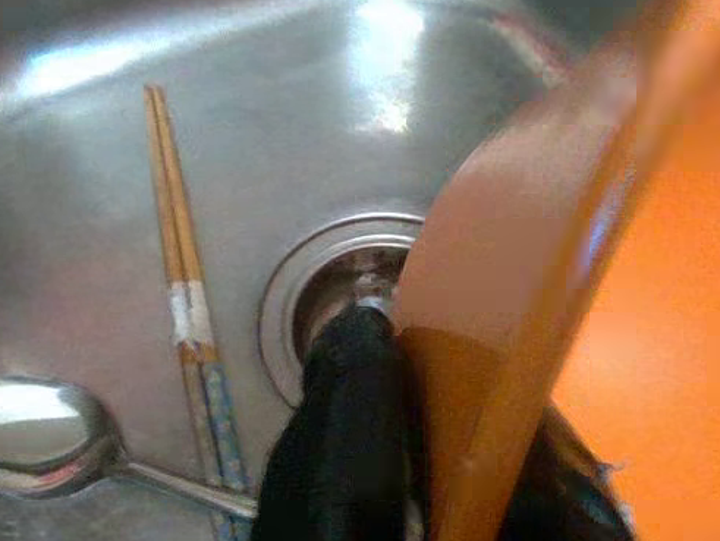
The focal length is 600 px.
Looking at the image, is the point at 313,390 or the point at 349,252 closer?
the point at 313,390

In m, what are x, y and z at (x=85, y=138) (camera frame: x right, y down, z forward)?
(-0.119, -0.057, 0.257)

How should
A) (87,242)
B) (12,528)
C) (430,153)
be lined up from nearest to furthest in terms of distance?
1. (12,528)
2. (87,242)
3. (430,153)

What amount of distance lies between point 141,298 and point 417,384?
0.178 meters

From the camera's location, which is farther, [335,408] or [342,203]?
[342,203]

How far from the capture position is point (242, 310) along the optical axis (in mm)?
237

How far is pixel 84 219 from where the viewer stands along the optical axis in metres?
0.245

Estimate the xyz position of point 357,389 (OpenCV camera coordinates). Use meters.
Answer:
(0.000, 0.014, 0.069)

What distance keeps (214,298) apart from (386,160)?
0.104 meters

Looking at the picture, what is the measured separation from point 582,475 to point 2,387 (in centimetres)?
19.8

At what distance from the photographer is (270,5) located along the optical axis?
28.9 centimetres

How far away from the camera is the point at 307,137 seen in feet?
0.921

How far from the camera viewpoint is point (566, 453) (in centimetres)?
6.2

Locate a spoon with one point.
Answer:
(19, 430)

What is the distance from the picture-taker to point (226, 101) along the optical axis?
282 mm

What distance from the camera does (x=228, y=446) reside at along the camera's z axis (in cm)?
21.0

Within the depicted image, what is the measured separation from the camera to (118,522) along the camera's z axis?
0.194 meters

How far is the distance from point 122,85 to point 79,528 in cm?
18.7
